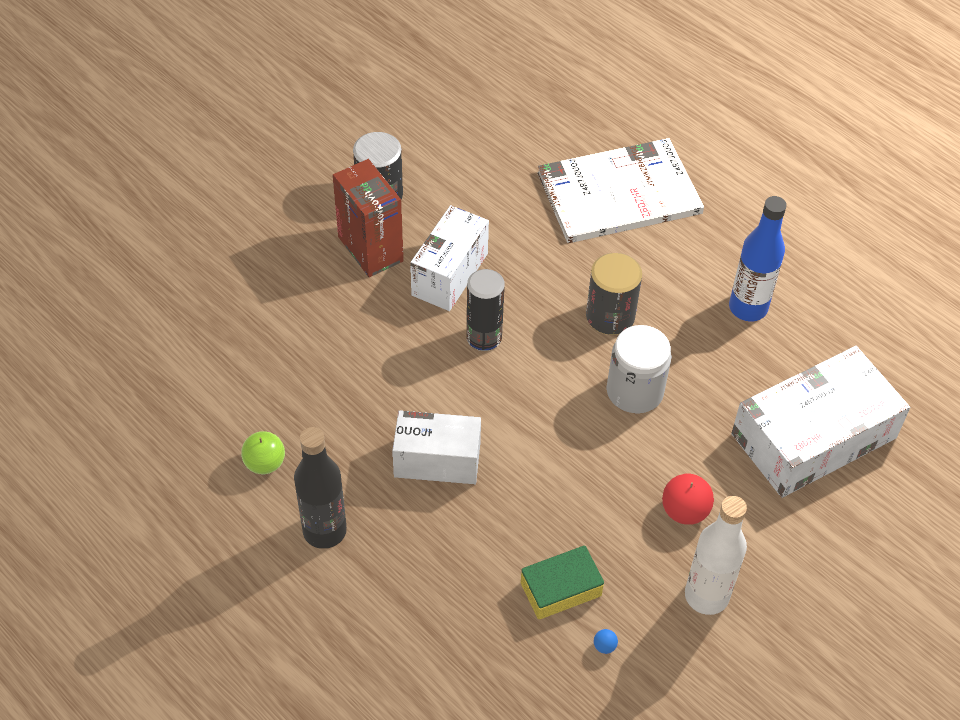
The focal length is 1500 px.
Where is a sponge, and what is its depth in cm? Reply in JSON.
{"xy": [562, 582], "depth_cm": 195.1}
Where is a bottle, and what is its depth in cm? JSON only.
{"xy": [319, 493], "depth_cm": 190.4}
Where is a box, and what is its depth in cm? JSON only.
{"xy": [449, 257], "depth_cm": 221.4}
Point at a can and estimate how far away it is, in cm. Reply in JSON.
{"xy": [613, 293], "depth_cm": 215.1}
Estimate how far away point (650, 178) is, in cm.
239.9
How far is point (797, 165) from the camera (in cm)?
244.3
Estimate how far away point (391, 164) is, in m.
2.289
